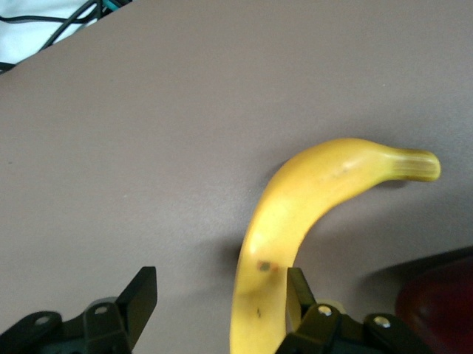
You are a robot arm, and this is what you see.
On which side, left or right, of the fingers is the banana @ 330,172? Right.
